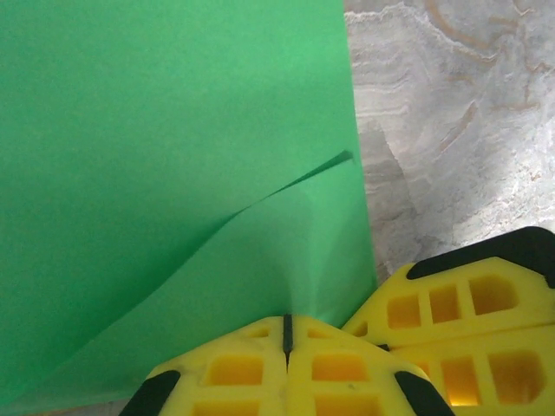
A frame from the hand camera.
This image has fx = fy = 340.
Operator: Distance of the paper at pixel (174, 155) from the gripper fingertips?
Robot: 2.3 in.
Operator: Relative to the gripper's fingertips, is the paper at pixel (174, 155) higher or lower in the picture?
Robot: Higher.
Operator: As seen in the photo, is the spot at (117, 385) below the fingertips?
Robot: Yes.
